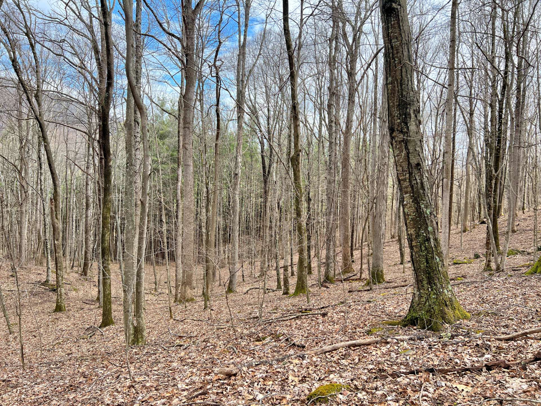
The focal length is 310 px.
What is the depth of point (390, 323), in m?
4.426
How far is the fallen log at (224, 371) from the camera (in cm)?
370.7
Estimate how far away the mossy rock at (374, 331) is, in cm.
425.0
